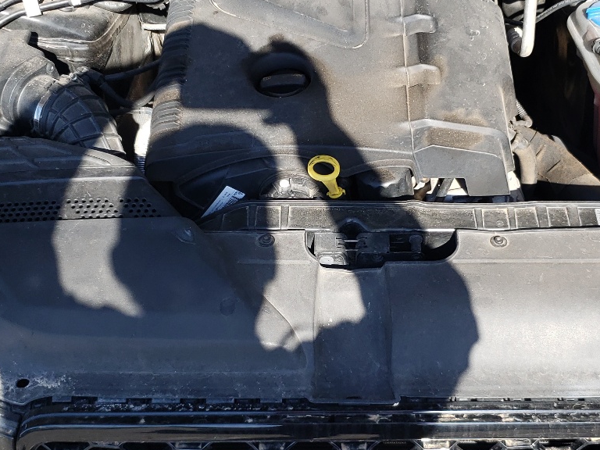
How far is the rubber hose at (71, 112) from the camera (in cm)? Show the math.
Edge pixels: (30, 120), (121, 141)
Actual span ≈ 14.4 cm
Span in the image = √((121 − 30)² + (141 − 120)²) = 93 px
Focal length ≈ 940 px
Depth = focal length × actual span ÷ span in the image = 940 × 14.4 ÷ 93 = 145.5 cm
